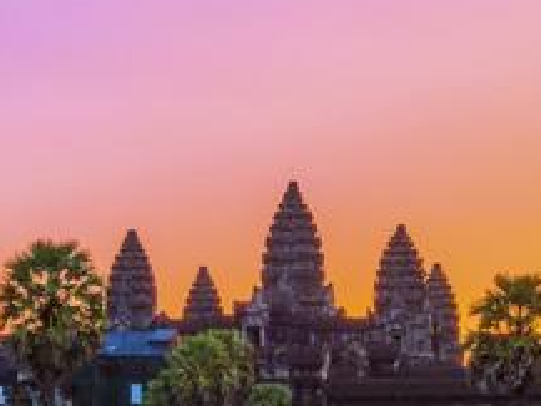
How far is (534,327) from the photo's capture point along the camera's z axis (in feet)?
232

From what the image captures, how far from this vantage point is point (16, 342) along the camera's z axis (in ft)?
246

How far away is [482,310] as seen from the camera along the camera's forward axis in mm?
70985

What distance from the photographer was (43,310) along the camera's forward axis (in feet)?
246

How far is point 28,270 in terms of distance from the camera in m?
75.5

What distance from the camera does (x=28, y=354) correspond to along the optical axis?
246ft

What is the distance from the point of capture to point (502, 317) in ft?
233
